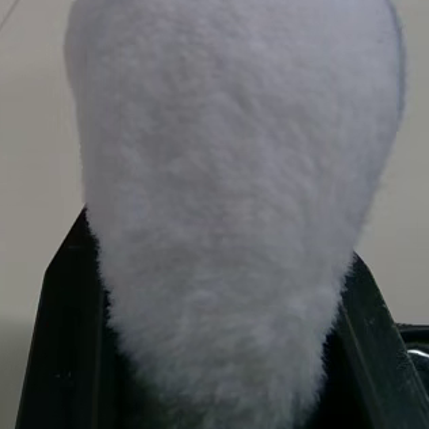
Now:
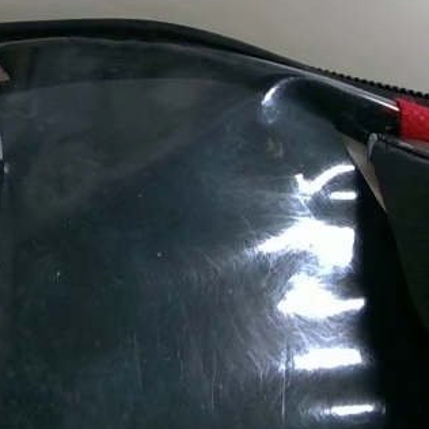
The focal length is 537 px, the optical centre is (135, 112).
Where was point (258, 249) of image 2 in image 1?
out of view
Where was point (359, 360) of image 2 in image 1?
out of view
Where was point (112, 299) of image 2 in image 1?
out of view
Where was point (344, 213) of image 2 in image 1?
out of view
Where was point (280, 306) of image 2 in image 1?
out of view
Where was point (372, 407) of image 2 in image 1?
out of view
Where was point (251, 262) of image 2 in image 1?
out of view
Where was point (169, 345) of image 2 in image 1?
out of view
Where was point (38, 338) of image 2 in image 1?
out of view
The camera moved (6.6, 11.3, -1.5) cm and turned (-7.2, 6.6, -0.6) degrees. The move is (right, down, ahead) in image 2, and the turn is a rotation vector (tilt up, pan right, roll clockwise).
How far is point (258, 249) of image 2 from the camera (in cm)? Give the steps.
In image 1: out of view, so can't triangulate
Depth ~ 9.6 cm
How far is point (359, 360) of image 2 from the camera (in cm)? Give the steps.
In image 1: out of view, so can't triangulate
Depth ~ 8.4 cm
